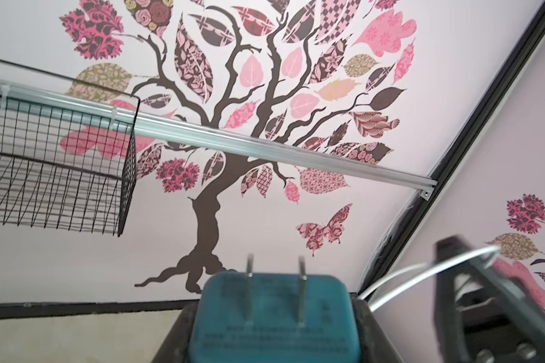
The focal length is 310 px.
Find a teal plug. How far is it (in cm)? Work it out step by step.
Pixel: (272, 343)
Edge pixels: (188, 347), (359, 347)
Size in the image = 359 - 188 = 171 px
Real size: about 4.0 cm
Depth = focal length * real size / size in the image = 310 * 4.0 / 171 = 7.3 cm
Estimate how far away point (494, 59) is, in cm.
78.7
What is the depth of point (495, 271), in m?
0.18
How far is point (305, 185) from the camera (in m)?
0.78
